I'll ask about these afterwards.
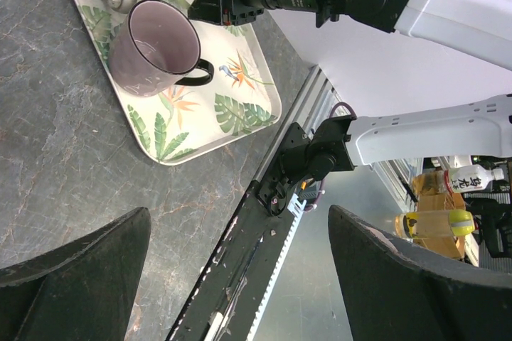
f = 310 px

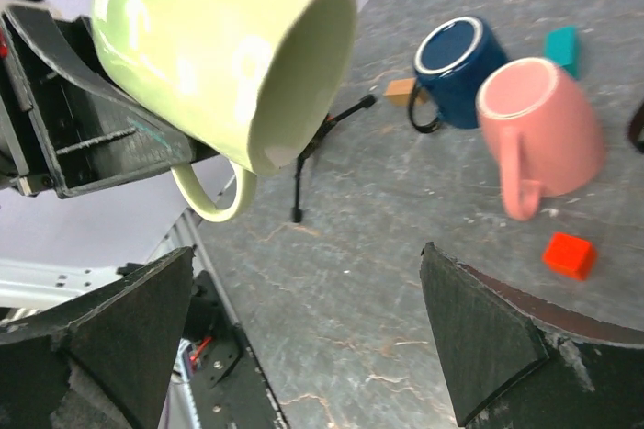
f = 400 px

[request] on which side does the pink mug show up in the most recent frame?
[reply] right
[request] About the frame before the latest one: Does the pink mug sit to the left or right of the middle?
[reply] left
